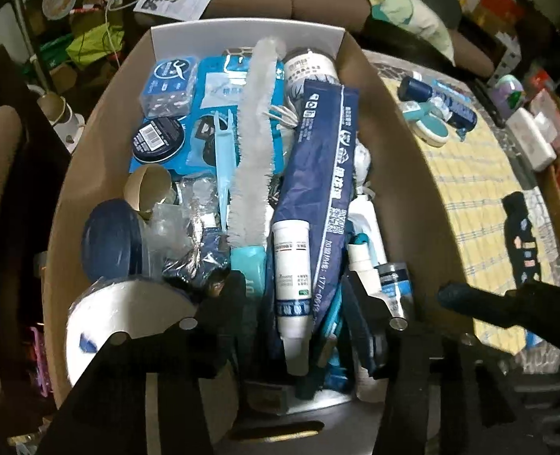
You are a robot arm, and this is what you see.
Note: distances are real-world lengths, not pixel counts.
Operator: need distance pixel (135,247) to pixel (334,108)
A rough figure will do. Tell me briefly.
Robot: Best guess: 0.20 meters.
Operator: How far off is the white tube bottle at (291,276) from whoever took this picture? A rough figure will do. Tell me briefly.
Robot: Estimated at 0.15 meters.
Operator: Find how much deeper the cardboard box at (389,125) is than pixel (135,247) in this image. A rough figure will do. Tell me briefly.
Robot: Around 0.05 meters, I think.
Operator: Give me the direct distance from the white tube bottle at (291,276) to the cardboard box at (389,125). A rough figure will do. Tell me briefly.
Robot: Looks like 0.15 meters.
